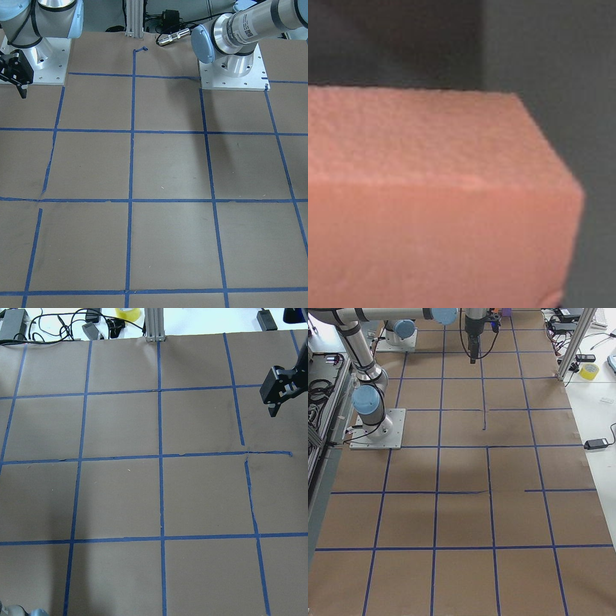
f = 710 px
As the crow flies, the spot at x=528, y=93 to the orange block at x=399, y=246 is 0.086 m.
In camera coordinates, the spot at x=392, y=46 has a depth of 0.185 m.
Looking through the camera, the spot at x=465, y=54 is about 0.188 m away.
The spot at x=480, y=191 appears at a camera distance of 0.117 m.
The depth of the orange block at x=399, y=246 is 0.120 m.
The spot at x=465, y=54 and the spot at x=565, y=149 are 0.040 m apart.
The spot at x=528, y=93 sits 0.195 m from the camera.
